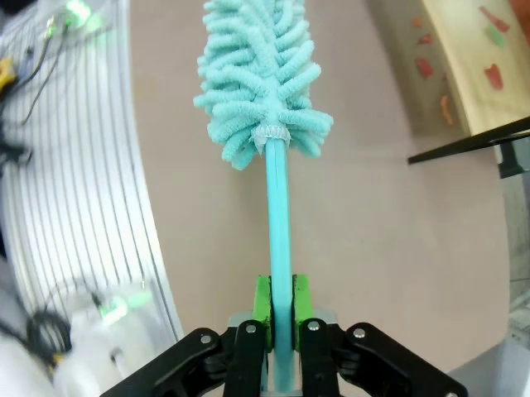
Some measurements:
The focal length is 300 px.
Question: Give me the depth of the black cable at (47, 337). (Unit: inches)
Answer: 21.3in

